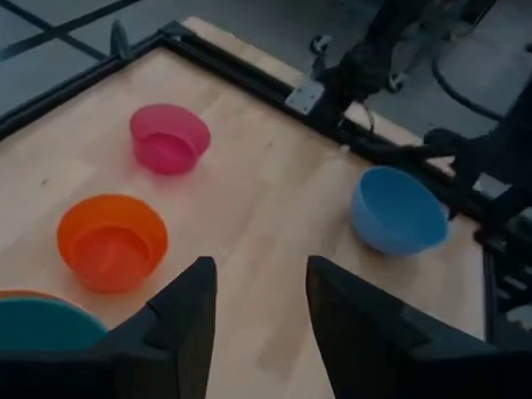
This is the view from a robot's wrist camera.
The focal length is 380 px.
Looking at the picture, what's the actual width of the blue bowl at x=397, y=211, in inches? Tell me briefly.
Side to side, the width of the blue bowl at x=397, y=211 is about 5.9 inches.

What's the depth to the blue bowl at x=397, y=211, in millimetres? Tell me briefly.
Looking through the camera, the blue bowl at x=397, y=211 is about 613 millimetres away.

